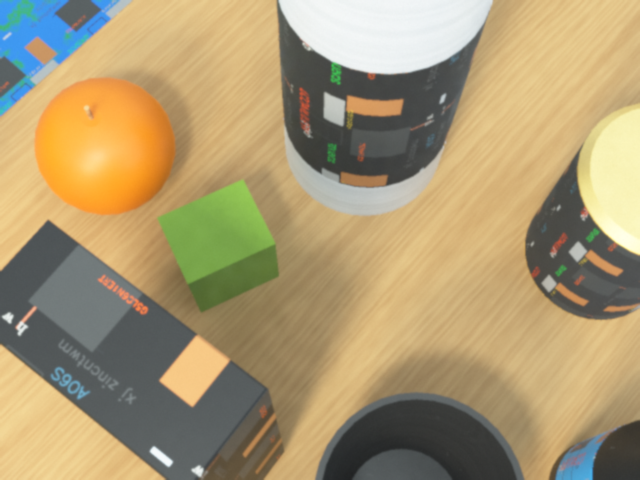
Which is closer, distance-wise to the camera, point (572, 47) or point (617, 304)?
point (617, 304)

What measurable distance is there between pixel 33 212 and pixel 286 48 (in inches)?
7.65

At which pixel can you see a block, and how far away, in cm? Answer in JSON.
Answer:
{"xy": [221, 245], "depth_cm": 42.7}

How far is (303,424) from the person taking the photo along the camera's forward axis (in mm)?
453

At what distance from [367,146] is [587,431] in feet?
0.612

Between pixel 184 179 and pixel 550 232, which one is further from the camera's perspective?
pixel 184 179

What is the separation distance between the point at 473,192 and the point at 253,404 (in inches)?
10.24

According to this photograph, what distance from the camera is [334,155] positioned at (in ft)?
1.394

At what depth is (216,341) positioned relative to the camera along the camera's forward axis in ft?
1.530

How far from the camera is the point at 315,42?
34.1 centimetres

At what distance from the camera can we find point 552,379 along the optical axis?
0.462 m

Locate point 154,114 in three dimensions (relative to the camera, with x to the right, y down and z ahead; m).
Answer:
(-0.084, -0.063, 0.450)

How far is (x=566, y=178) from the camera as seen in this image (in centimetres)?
40.5

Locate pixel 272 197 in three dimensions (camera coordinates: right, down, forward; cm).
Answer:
(-2.6, -2.3, 49.3)

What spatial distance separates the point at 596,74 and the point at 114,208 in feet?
0.938

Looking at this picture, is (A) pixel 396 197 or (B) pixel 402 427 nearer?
(B) pixel 402 427

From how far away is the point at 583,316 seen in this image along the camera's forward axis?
465 mm

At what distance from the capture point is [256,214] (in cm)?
43.2
